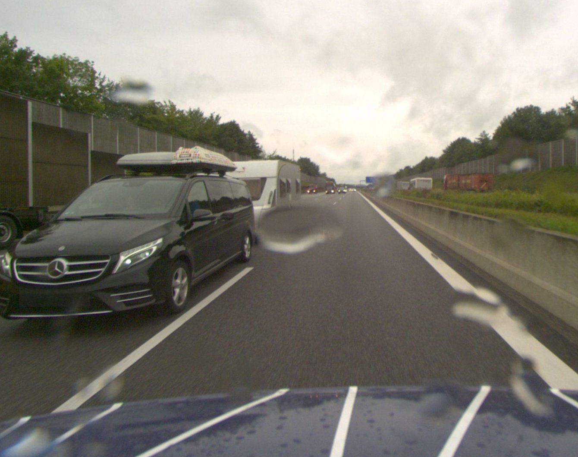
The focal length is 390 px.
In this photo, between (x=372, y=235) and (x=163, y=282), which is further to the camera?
(x=372, y=235)

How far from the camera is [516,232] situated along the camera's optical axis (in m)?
5.77

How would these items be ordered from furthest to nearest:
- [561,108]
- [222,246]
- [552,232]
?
[561,108], [222,246], [552,232]

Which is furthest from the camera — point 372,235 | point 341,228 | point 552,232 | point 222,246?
point 341,228

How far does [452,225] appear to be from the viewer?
8.97 meters

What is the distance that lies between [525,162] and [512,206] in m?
74.7

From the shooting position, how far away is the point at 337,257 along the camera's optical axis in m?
9.24

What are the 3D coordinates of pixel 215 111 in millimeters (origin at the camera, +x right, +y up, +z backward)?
(-13682, 23048, -78710)

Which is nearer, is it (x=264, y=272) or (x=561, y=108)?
(x=264, y=272)

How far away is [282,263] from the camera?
9.04m

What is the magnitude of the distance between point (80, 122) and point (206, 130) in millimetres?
32871

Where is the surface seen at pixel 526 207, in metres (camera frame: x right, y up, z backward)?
(5.59, 0.45, -8.42)

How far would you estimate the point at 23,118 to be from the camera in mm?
20883

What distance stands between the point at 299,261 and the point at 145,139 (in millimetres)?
46437

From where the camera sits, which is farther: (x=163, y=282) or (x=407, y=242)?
(x=407, y=242)

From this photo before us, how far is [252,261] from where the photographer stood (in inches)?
373

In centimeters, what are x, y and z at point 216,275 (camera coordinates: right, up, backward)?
(-113, -75, -694)

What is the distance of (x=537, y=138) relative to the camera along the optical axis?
2656 inches

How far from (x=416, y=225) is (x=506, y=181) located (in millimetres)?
69305

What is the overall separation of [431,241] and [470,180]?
44807 millimetres

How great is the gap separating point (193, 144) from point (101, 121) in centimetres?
2139

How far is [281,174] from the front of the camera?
12.0 meters

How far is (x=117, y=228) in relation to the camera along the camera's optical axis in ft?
18.5
